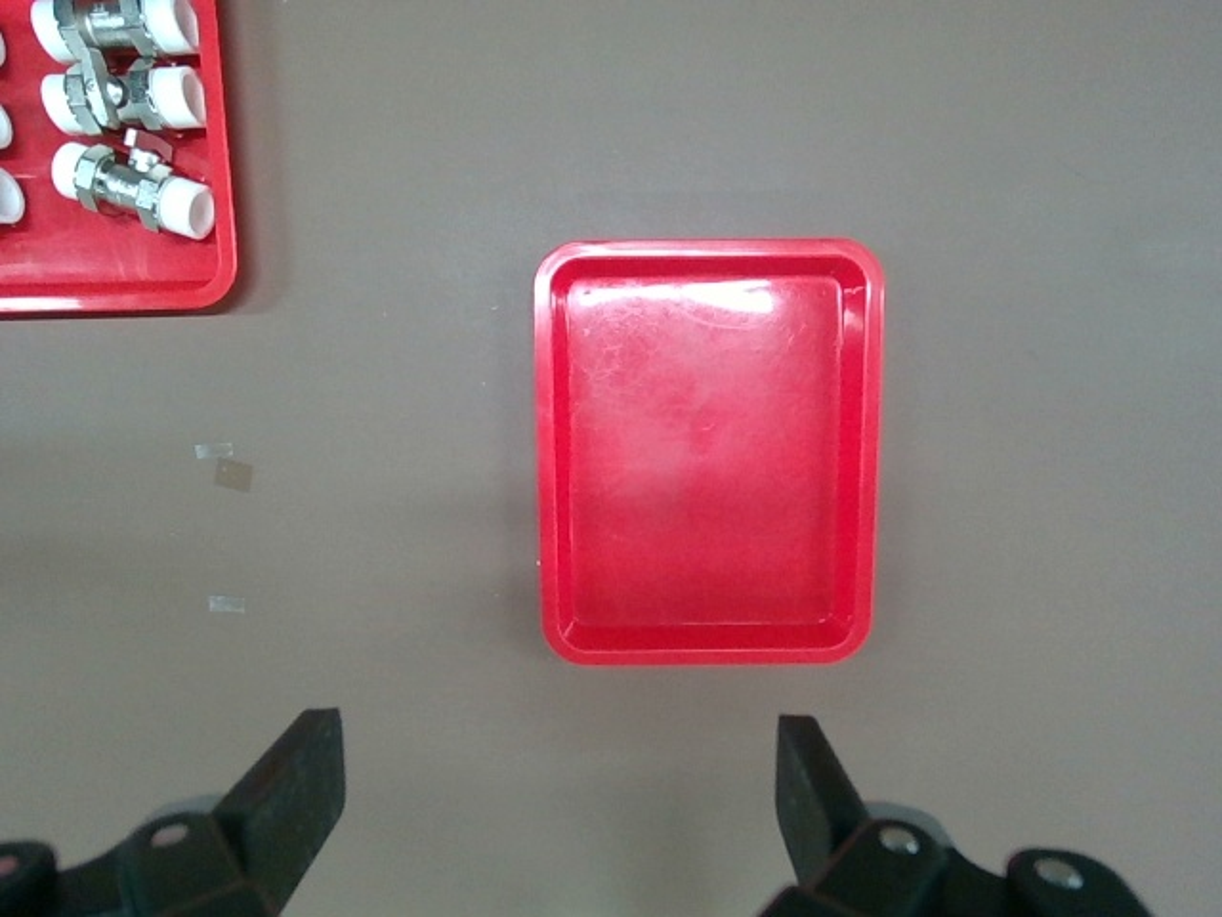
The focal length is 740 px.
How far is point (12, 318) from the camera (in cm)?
59.2
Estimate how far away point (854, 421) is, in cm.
57.8
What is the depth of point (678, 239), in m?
0.56
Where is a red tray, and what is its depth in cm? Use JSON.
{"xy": [711, 371], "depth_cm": 59.2}
